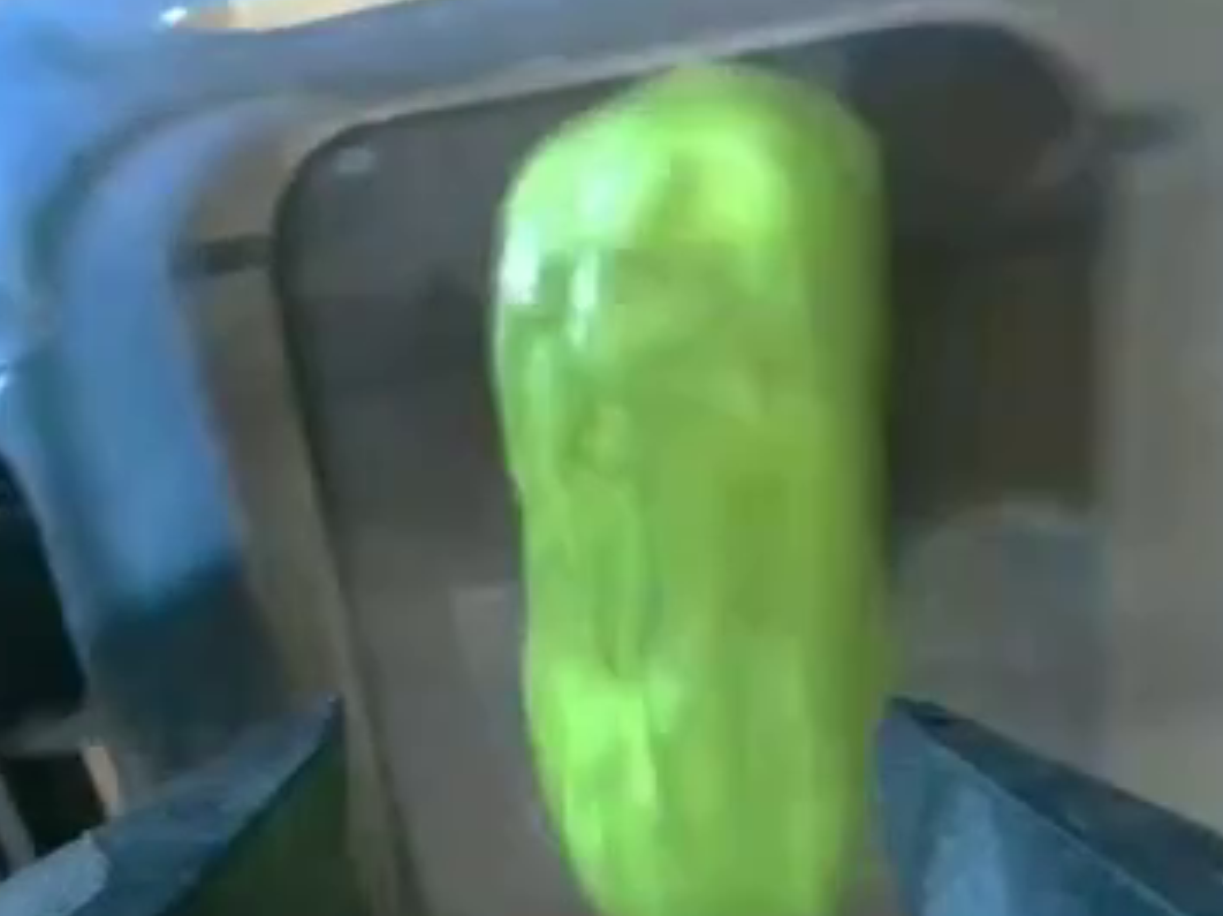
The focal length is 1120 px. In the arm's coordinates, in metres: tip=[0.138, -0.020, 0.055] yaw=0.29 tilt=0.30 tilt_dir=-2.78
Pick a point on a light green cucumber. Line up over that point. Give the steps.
Light green cucumber: at (696, 506)
Where the gripper would land: (659, 647)
Error right in the image ~ 0.003 m
Error up in the image ~ 0.017 m
Image right, in the arm's axes = (cos(yaw), sin(yaw)) = (cos(0.29), sin(0.29)) = (0.958, 0.286)
Image up, in the arm's axes = (-sin(yaw), cos(yaw)) = (-0.286, 0.958)
Move = error right * image right + error up * image up = 0.003 * (0.958, 0.286) + 0.017 * (-0.286, 0.958) = (-0.002, 0.017) m
Goal = tip + move = (0.138, -0.020) + (-0.002, 0.017) = (0.136, -0.003) m
Distance to move = sqrt((-0.002)**2 + 0.017**2) = 0.017 m
Already lined up (within 0.02 m)? 0.017 < 0.02, so yes
